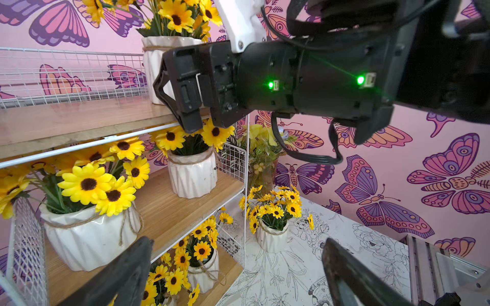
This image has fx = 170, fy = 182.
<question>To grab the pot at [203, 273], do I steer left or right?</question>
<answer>left</answer>
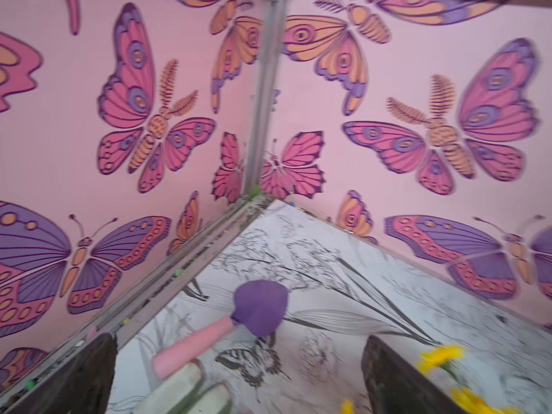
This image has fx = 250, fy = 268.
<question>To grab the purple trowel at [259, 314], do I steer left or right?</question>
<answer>right</answer>
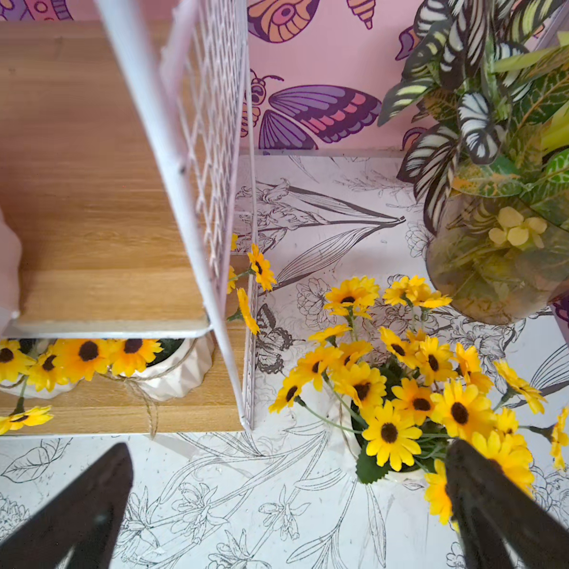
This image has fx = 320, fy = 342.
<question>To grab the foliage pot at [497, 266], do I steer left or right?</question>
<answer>right</answer>
